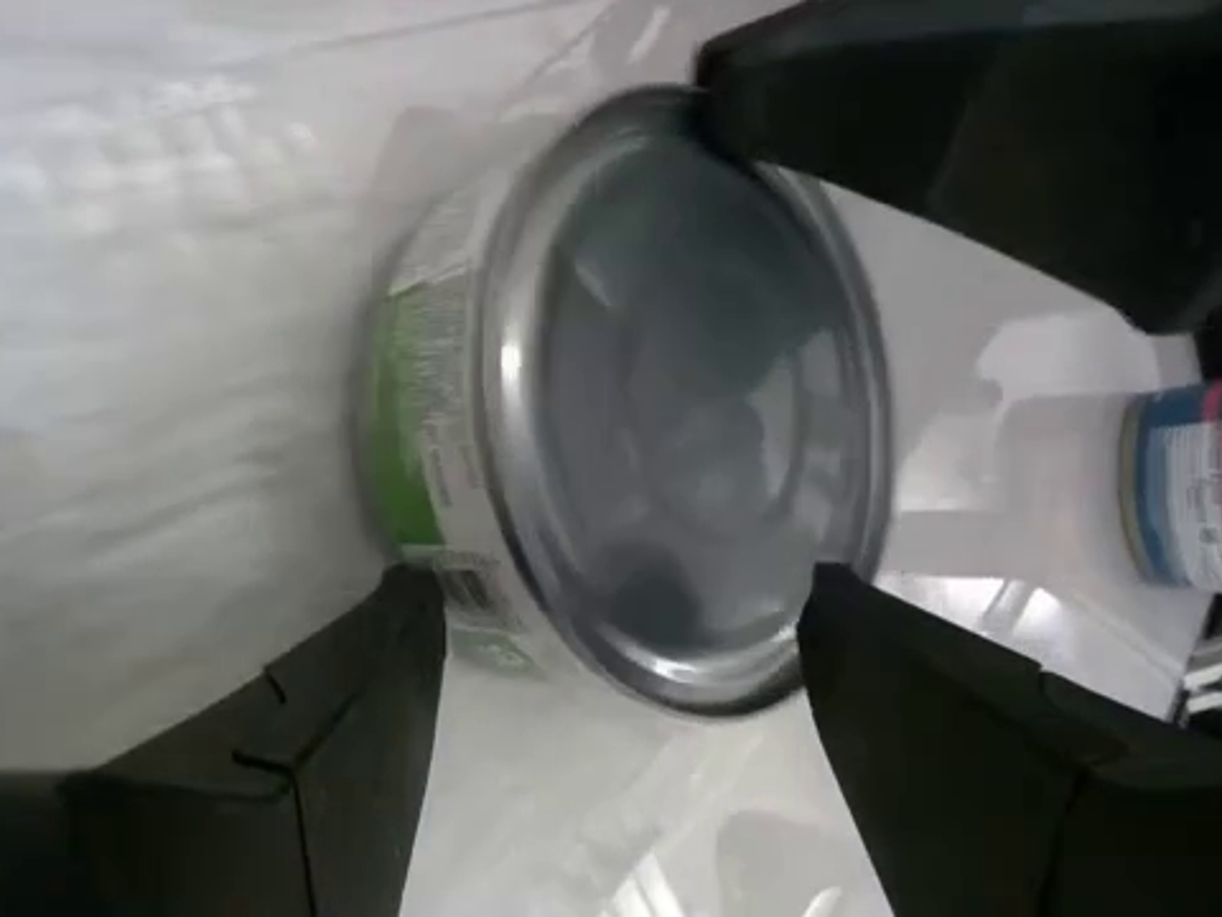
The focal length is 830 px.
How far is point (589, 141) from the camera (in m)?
0.11
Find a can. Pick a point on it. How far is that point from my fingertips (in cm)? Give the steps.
Where the fingertips would meet: pixel (618, 610), depth ≈ 11.0 cm
Can: pixel (622, 431), depth ≈ 11.1 cm
Ahead = object depth − fingertip depth = 11.1 − 11.0 = 0.1 cm
Right of the fingertips ≈ 0.1 cm
Down from the fingertips ≈ -2.4 cm
Total distance = √(ahead² + right² + down²) = √(0.1² + 0.1² + (-2.4)²) = 2.4 cm
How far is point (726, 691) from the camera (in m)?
0.12
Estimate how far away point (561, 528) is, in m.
0.10
